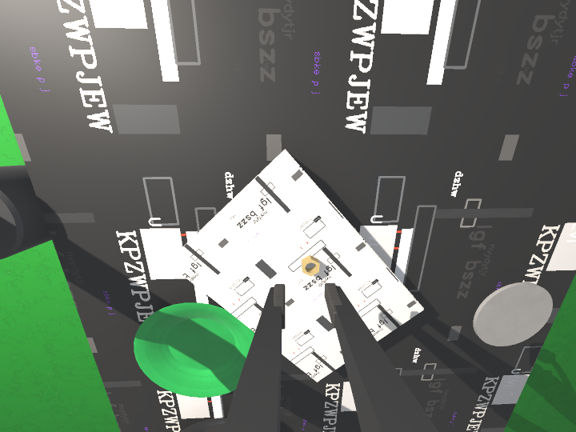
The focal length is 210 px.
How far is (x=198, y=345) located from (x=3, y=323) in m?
1.527

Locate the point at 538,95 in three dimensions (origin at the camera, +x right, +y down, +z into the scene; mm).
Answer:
(239, -115, 203)

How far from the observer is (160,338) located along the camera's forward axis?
26.0 centimetres

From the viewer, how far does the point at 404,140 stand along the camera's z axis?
210mm

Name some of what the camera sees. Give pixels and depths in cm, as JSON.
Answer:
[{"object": "book", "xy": [274, 254], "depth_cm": 20.5}, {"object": "coaster", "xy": [513, 314], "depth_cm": 27.5}, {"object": "nut", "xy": [310, 270], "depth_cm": 20.7}, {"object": "plate", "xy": [193, 349], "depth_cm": 27.2}]

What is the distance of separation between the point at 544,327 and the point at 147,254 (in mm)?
521

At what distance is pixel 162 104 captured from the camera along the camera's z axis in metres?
0.193

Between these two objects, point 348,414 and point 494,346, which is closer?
point 494,346

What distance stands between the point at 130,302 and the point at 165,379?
0.373 feet

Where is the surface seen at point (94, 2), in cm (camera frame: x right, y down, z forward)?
(-15.5, -17.1, 17.0)

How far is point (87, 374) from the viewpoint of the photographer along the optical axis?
1150 mm

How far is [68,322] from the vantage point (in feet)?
3.434

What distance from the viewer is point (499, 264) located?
0.257 meters

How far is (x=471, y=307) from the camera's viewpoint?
27.5cm

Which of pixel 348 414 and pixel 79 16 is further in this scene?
pixel 348 414

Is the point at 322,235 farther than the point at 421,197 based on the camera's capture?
No

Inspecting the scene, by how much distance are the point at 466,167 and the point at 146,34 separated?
32.3 centimetres

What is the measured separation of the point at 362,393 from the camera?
0.070m
